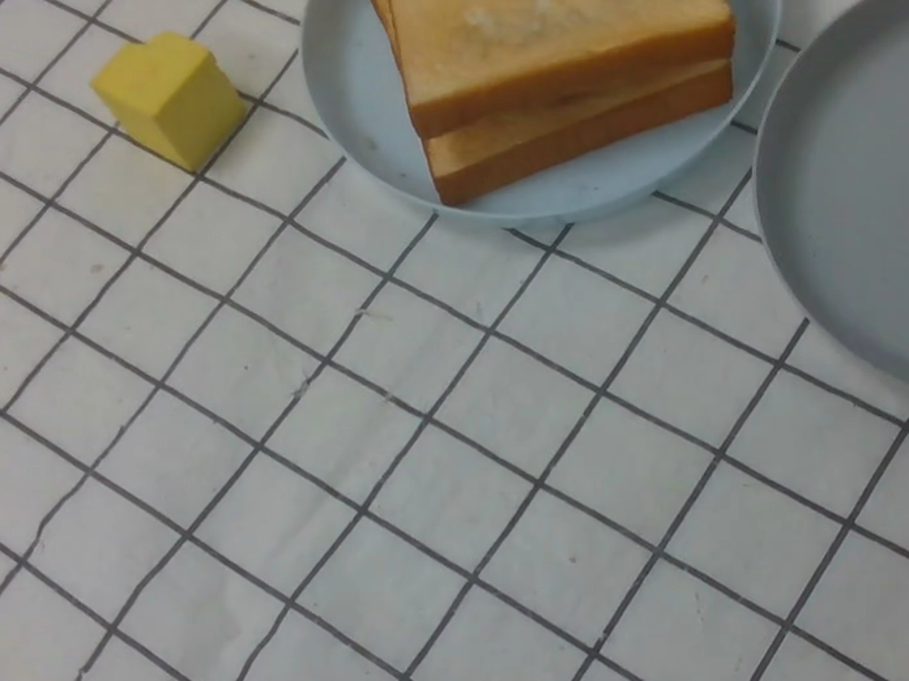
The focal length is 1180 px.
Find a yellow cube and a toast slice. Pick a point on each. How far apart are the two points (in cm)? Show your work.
Yellow cube: at (167, 93), depth ≈ 45.1 cm
Toast slice: at (504, 149), depth ≈ 44.0 cm
Offset in the image plane ≈ 13.0 cm
Depth offset = 45.1 - 44.0 = 1.1 cm
Straight-line distance = √(offset in the image plane² + depth offset²) = √(13.0² + 1.1²) = 13.0 cm
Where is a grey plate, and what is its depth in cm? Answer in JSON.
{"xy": [875, 138], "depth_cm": 43.6}
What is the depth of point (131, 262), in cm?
46.8
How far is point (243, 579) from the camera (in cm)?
41.1
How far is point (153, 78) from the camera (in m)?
0.455
